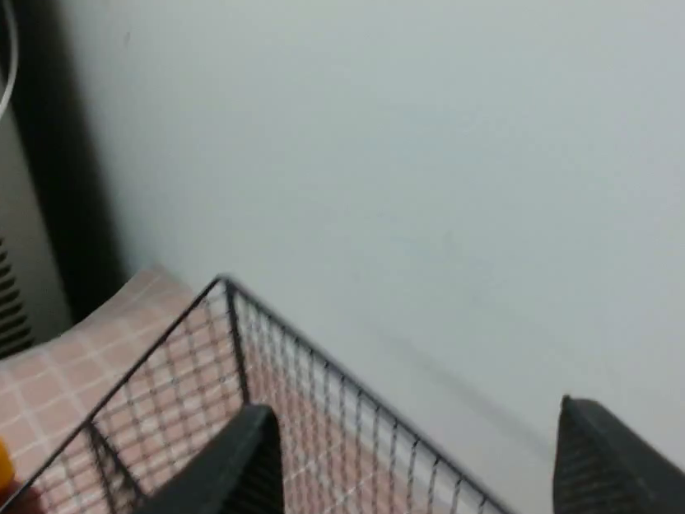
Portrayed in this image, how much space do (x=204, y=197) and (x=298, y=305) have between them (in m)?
0.157

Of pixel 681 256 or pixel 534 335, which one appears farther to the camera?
pixel 534 335

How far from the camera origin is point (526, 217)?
402mm

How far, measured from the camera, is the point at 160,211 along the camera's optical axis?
83.8 centimetres

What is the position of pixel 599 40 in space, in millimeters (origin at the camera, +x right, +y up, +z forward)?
(114, 96, 326)

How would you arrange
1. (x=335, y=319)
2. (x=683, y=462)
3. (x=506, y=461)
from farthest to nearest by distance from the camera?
(x=335, y=319) → (x=506, y=461) → (x=683, y=462)

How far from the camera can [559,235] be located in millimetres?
387

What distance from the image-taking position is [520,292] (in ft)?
1.397

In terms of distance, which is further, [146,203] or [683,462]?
[146,203]

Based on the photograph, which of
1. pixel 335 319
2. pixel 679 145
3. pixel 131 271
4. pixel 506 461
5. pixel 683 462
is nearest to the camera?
pixel 679 145

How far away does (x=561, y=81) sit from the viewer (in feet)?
1.148

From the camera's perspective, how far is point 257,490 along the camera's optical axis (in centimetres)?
10.3

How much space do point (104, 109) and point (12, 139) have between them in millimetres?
113

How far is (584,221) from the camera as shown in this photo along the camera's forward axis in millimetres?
371

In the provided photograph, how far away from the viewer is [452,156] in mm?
433

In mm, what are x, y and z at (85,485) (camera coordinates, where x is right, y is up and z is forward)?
(-230, -205, 688)

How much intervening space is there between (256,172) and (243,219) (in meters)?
0.065

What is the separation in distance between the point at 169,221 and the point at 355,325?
32.0cm

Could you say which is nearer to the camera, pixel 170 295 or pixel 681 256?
pixel 681 256

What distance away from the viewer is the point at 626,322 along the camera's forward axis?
37.3 centimetres

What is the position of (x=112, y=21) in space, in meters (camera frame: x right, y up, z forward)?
(-0.224, 0.231, 0.753)

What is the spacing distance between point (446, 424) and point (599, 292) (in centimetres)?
19.7

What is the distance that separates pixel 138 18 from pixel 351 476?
45.7 centimetres
